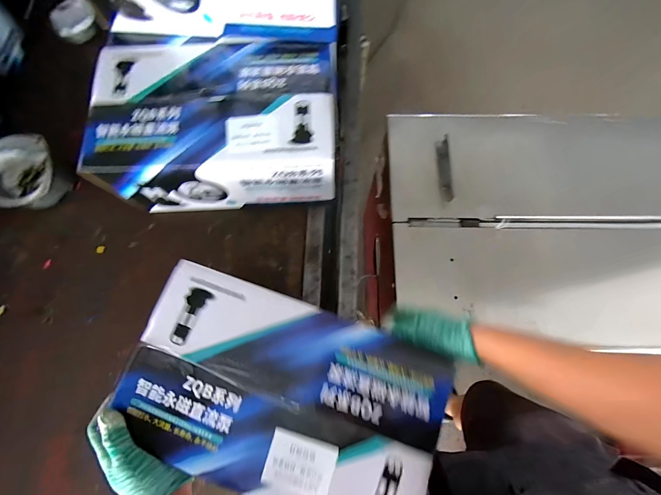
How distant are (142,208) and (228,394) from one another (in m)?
0.437

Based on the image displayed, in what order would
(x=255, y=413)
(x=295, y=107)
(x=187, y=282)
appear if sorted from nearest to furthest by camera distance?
(x=255, y=413), (x=187, y=282), (x=295, y=107)

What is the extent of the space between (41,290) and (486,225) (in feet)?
3.028

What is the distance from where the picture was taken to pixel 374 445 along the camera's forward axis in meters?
0.358

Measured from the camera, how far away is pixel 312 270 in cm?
58.7

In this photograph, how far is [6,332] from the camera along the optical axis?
1.843 feet

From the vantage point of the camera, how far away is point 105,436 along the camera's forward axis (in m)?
0.348

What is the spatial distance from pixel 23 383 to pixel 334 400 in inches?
22.08

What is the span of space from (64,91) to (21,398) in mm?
741

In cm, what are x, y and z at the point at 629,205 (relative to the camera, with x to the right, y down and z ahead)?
(113.7, -16.1, 114.8)

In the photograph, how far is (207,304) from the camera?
39.9cm

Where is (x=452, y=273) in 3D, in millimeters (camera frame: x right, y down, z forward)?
(255, 54, 628)

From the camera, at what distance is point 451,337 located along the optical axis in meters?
0.392

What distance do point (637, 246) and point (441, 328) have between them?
58.3cm

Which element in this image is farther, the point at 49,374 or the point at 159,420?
the point at 49,374

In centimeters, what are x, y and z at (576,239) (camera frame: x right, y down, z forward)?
(57.6, -2.0, 70.5)

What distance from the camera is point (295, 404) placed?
1.208 feet

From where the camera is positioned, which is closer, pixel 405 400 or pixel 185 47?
pixel 405 400

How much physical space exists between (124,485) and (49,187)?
55.2 cm

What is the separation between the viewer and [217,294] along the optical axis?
403 mm

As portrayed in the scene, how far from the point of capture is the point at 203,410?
1.202 ft

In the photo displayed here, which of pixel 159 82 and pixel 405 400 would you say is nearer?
pixel 405 400

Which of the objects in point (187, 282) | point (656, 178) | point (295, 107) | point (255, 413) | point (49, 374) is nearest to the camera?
point (255, 413)
